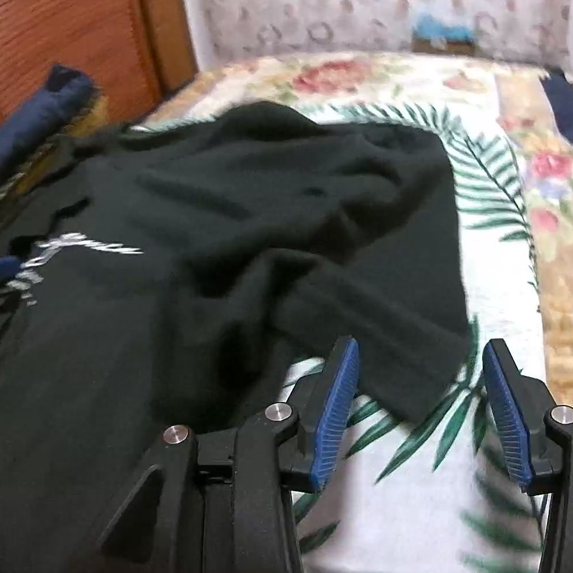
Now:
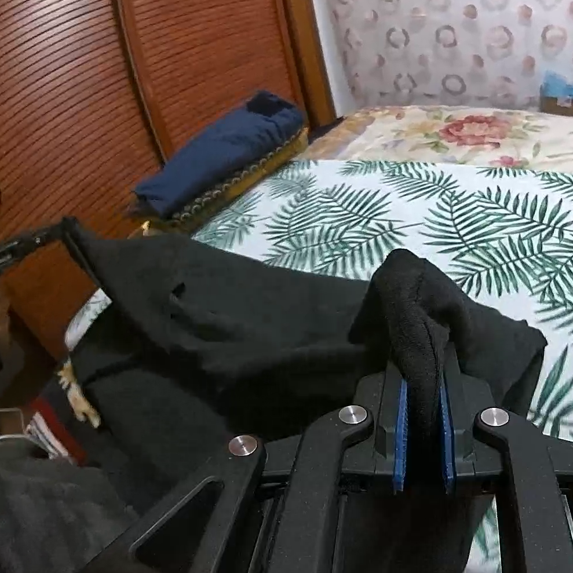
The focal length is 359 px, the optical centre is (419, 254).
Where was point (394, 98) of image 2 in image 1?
[259, 52]
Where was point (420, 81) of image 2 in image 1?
[285, 32]
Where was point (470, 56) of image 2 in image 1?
[338, 1]
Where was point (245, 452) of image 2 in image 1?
on the gripper
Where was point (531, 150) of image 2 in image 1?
[391, 92]
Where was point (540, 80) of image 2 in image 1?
[413, 22]
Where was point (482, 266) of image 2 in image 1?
hidden
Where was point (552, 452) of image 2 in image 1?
on the gripper
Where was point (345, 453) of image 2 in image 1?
on the gripper
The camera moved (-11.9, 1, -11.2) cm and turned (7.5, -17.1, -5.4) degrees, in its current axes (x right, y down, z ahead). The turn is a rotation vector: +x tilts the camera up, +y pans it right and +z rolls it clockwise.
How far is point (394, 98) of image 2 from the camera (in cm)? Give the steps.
Same point in image 1: (259, 52)
Lens distortion: too large to triangulate
Depth ≈ 221.1 cm
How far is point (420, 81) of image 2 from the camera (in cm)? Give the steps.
Same point in image 1: (285, 32)
Lens distortion: too large to triangulate
Depth ≈ 207.7 cm
